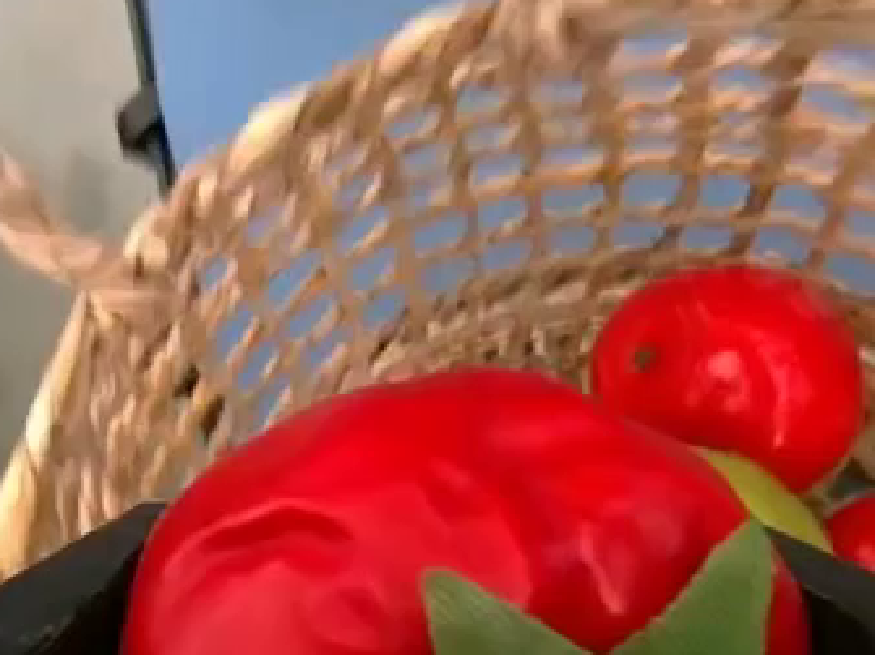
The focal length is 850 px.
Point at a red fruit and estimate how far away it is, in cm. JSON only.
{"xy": [724, 348], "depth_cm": 25.2}
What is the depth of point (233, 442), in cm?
31.9
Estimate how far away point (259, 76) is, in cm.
46.3
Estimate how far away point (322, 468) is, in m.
0.074
